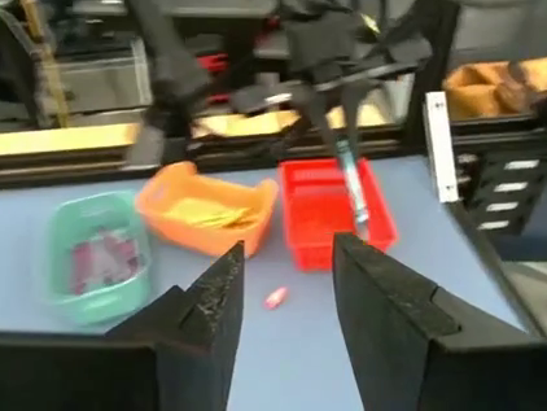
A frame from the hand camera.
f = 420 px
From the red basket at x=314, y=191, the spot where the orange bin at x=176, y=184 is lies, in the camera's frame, 19 cm to the left, 1 cm up and 0 cm forward.
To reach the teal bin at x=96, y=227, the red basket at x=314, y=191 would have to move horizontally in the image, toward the left.
